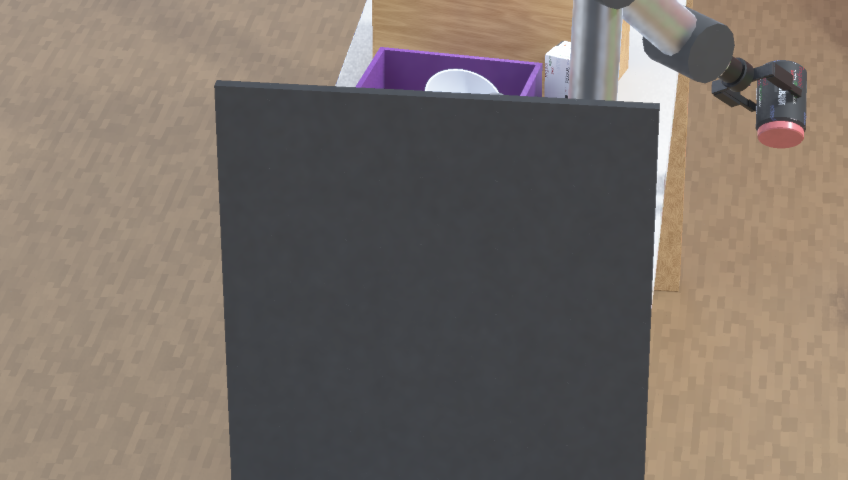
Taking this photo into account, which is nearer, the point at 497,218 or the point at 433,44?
the point at 497,218

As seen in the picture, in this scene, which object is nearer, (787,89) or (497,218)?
(497,218)

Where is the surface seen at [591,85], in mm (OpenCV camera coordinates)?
(269, -248, 4448)

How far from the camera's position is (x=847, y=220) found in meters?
6.600

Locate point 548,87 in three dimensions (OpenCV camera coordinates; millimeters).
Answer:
(222, -271, 4932)

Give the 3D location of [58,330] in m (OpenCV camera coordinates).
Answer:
(-0.812, 0.201, 6.155)

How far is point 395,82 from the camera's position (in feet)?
16.540

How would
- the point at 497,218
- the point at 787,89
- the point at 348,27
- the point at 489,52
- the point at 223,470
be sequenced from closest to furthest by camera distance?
the point at 497,218 → the point at 787,89 → the point at 489,52 → the point at 223,470 → the point at 348,27

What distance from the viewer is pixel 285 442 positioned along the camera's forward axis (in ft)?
14.536

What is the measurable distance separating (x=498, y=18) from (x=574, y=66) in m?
0.621

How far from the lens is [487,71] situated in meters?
4.986

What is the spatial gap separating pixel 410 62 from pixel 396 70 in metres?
0.032

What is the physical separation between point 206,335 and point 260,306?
183.4cm

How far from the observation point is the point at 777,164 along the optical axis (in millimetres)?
6861

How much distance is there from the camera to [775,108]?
474.8 centimetres

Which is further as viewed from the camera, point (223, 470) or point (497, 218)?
point (223, 470)

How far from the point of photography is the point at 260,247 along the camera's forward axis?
4.266 m

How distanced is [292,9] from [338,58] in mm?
355

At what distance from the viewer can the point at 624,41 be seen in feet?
17.344

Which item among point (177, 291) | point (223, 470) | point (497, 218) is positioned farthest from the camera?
point (177, 291)

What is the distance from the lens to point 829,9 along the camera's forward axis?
7.698 meters

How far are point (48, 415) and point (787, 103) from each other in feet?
6.190

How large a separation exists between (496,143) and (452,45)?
100.9 cm
